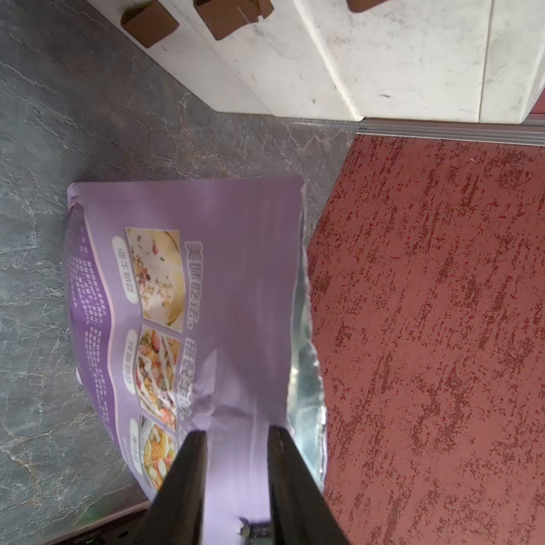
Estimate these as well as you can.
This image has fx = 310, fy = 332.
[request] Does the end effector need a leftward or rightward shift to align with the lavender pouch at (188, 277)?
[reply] Left, that's it.
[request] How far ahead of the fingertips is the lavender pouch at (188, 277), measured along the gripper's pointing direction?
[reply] 0.051 metres along the approach axis.
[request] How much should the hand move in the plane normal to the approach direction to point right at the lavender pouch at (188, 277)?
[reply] It's 0.021 metres to the left and 0.028 metres up in the gripper's frame.
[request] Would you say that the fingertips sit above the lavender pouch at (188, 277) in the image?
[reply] No.
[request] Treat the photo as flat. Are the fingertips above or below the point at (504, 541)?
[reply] In the photo, the fingertips are above the point at (504, 541).
